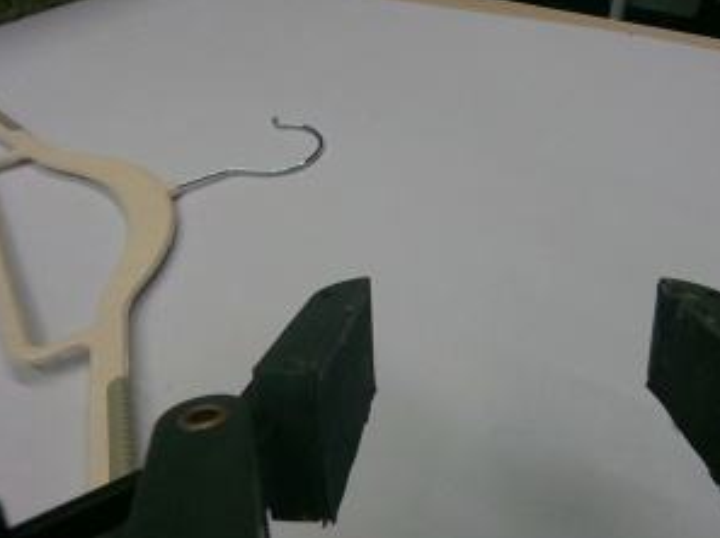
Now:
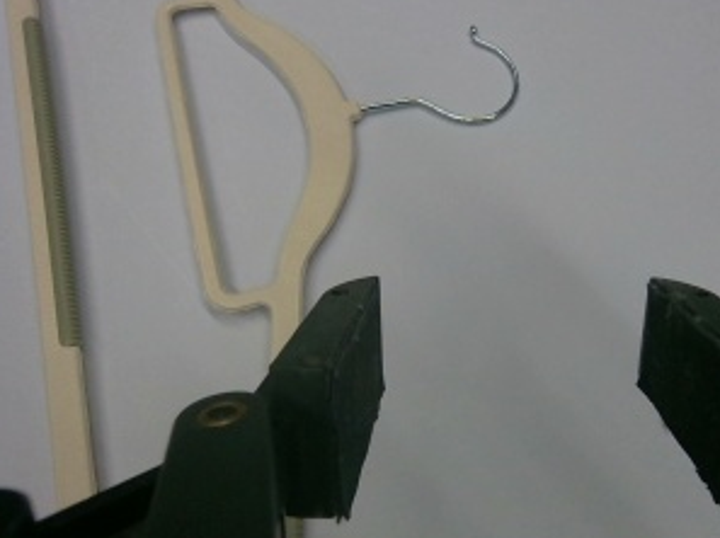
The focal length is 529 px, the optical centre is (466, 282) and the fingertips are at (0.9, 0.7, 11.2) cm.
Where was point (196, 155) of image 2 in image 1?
[4, 257]
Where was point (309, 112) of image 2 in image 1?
[126, 201]
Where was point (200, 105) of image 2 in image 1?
[11, 223]
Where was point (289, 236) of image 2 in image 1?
[111, 284]
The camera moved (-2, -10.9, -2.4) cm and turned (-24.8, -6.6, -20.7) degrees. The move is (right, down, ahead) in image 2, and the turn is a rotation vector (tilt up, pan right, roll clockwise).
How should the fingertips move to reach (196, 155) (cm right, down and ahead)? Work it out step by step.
Same point in image 1: (4, 257)
Lens distortion: small
With the camera's turn undone = (4, 257) rotated by (24.8, 6.6, 20.7) degrees = (110, -153)
Parallax in y = -153 - 155 = -308 px
Pixels from centre = -153 - 282 = -435 px
Depth = (focal length · move down - pixels from centre · move ahead) / parallax = (529 · (-10.9) - (-435) · (-2.4)) / (-308) = (-5766.1 - 1044) / (-308) = -6810.1 / (-308) = 22.1 cm
Right of the camera ≈ -11.4 cm
Down from the camera ≈ -5.4 cm
Offset = (right, down, depth) - fingertips = (-11.4, -5.4, 22.1) - (0.9, 0.7, 11.2) = (-12.3, -6.1, 10.9) cm
Between the fingers? no
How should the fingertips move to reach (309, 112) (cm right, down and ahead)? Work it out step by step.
Same point in image 1: (126, 201)
Lens distortion: small
With the camera's turn undone = (126, 201) rotated by (24.8, 6.6, 20.7) degrees = (241, -183)
Parallax in y = -183 - 112 = -295 px
Pixels from centre = -183 - 282 = -465 px
Depth = (focal length · move down - pixels from centre · move ahead) / parallax = (529 · (-10.9) - (-465) · (-2.4)) / (-295) = (-5766.1 - 1116) / (-295) = -6882.1 / (-295) = 23.3 cm
Right of the camera = (x - centre x) · depth / focal length = (309 - 466) · 23.3 / 529 = -6.9 cm
Down from the camera = (y - centre y) · depth / focal length = (112 - 282) · 23.3 / 529 = -7.5 cm
Offset = (right, down, depth) - fingertips = (-6.9, -7.5, 23.3) - (0.9, 0.7, 11.2) = (-7.8, -8.2, 12.1) cm
Between the fingers? no
